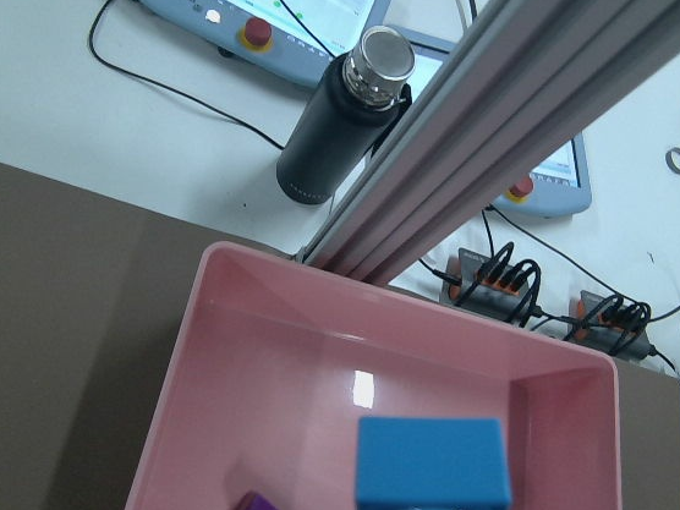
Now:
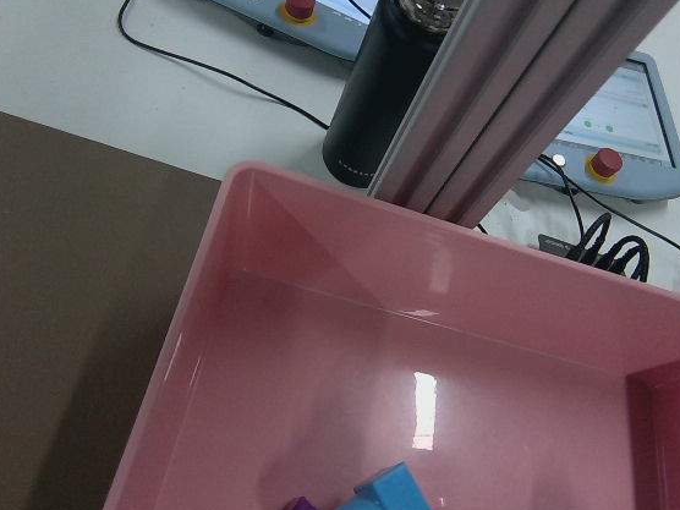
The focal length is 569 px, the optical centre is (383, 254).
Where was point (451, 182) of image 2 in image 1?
[376, 253]
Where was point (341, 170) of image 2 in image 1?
[292, 190]
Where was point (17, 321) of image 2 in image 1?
[32, 348]
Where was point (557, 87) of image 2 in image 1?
[448, 213]
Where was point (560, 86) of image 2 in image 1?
[451, 213]
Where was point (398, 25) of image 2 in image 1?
[340, 94]
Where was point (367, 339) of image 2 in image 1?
[309, 356]
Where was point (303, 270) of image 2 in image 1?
[260, 305]
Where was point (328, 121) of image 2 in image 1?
[281, 141]
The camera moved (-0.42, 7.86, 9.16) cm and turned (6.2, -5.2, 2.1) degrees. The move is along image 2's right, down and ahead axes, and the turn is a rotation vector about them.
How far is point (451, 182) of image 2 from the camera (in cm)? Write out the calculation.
In image 1: (376, 253)
Lens distortion: small
Corrected for the turn = (376, 253) rotated by (-6.2, 5.2, -2.1) degrees = (429, 314)
Shift in y = 314 − 182 = 132 px
Pixels from centre = 314 − 254 = 60 px
Depth = (focal length × move down − pixels from centre × move ahead) / shift = (569 × 7.86 − 60 × 9.16) / 132 = (4472.34 − 549.6) / 132 = 3922.74 / 132 = 29.7 cm
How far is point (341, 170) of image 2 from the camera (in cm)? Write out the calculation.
In image 1: (292, 190)
Lens distortion: small
Corrected for the turn = (292, 190) rotated by (-6.2, 5.2, -2.1) degrees = (344, 255)
Shift in y = 255 − 170 = 85 px
Pixels from centre = 255 − 254 = 1 px
Depth = (focal length × move down − pixels from centre × move ahead) / shift = (569 × 7.86 − 1 × 9.16) / 85 = (4472.34 − 9.16) / 85 = 4463.18 / 85 = 52.5 cm
